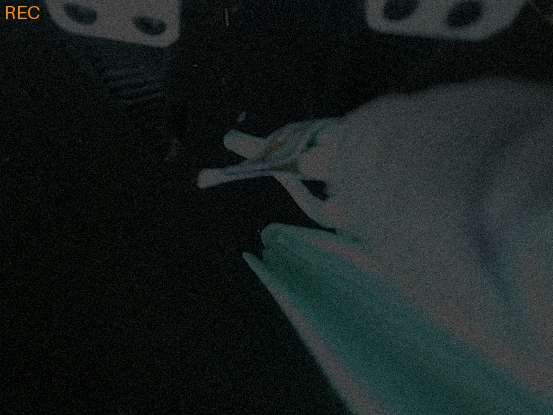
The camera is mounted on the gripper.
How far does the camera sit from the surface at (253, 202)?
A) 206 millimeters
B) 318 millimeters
A
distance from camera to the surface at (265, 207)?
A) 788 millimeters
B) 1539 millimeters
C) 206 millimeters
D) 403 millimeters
C
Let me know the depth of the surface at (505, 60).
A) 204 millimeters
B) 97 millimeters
A
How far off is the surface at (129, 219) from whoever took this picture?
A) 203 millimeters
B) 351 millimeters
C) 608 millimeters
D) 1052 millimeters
A
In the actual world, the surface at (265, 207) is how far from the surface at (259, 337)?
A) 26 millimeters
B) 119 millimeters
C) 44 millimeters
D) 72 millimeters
D
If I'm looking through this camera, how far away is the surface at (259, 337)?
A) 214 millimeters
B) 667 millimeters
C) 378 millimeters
A
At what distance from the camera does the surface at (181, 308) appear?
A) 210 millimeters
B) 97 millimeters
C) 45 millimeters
A
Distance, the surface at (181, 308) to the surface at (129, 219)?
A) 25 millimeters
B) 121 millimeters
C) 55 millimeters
C
